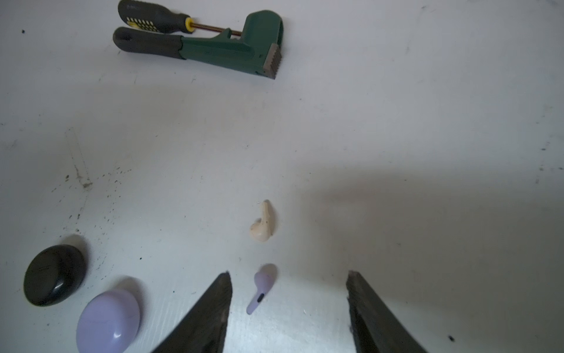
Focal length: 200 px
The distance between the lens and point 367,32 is 0.212 meters.
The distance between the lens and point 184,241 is 0.186 meters.
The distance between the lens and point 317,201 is 0.175 meters.
